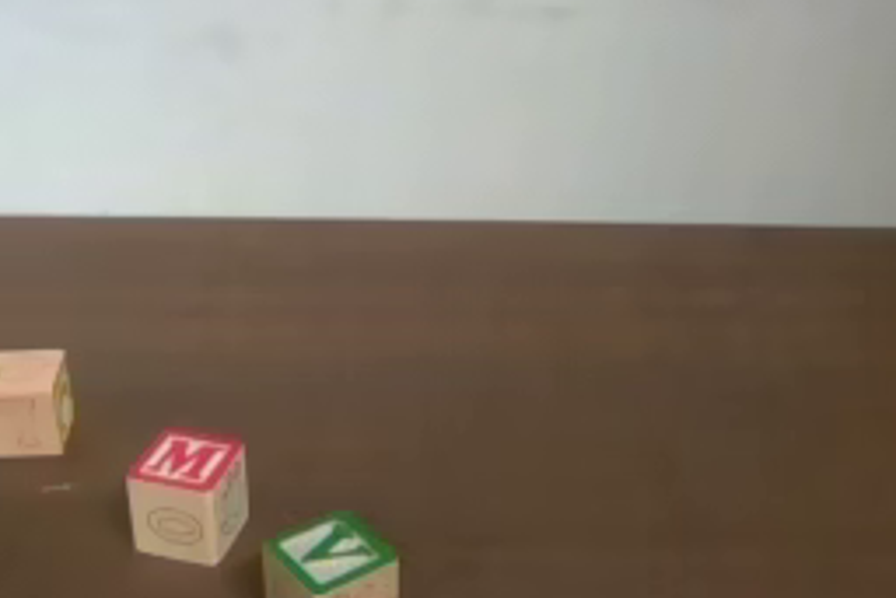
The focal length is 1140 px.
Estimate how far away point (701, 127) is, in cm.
59.4
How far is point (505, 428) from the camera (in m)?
0.445
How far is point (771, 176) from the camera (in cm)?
60.6
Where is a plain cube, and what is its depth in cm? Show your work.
Location: (19, 389)
Edges: (21, 351), (21, 456)
Apparent size = 456 - 351 = 105 px
Real size ~ 3.9 cm
Depth = focal length * real size / apparent size = 1140 * 3.9 / 105 = 42.3 cm
